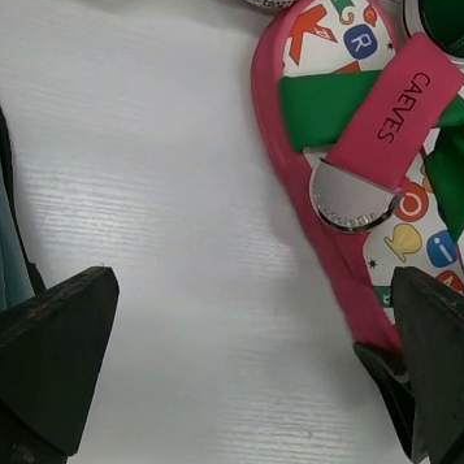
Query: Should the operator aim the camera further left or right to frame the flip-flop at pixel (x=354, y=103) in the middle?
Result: right
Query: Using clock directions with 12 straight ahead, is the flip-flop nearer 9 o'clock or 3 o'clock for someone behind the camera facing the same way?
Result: 3 o'clock
